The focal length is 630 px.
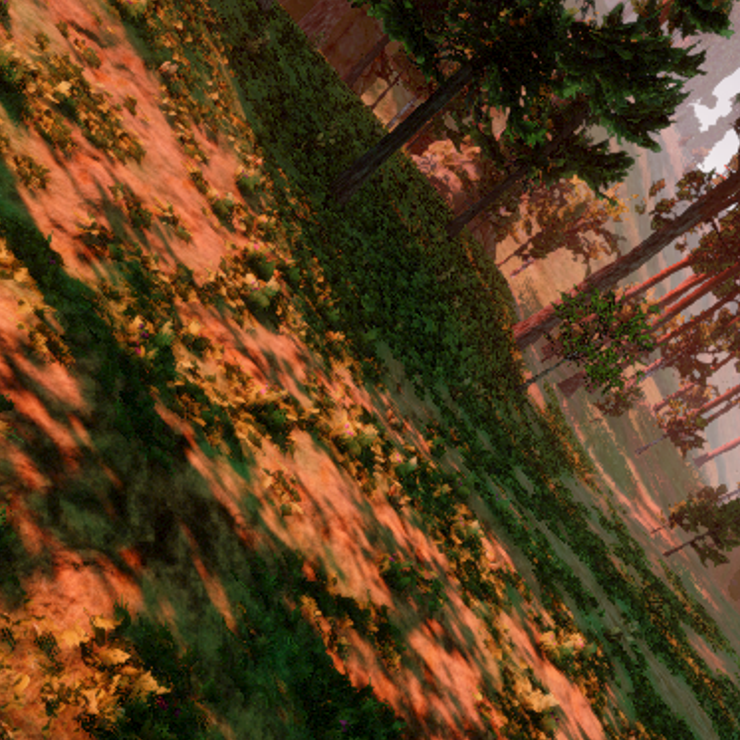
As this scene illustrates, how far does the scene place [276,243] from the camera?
550 inches

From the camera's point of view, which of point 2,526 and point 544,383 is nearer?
point 2,526

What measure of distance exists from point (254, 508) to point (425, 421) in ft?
29.5

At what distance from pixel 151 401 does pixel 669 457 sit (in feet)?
208

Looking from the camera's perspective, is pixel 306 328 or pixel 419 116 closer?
pixel 306 328

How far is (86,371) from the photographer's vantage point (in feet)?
19.2

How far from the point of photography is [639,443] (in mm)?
57063

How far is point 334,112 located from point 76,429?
20.5 m

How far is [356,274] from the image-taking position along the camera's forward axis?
665 inches

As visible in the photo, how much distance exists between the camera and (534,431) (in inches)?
1085

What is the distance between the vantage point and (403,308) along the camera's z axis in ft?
63.0

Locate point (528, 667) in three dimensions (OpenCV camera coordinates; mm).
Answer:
(2571, 4911, 10315)

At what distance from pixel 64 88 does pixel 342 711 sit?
9.06 metres

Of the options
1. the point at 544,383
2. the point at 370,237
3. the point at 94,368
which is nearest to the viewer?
the point at 94,368

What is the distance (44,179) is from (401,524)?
7.01m

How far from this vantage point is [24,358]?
5.13m

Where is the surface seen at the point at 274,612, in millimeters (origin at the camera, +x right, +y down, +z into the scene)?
(-913, 2341, 5782)

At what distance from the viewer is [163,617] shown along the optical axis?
4.40 m

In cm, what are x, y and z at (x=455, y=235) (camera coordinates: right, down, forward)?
(329, -534, 2863)

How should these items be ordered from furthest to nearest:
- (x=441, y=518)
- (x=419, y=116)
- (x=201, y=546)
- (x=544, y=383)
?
(x=544, y=383)
(x=419, y=116)
(x=441, y=518)
(x=201, y=546)

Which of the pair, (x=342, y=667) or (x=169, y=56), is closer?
(x=342, y=667)

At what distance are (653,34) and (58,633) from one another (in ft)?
88.3

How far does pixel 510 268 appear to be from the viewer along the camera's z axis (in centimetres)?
5904
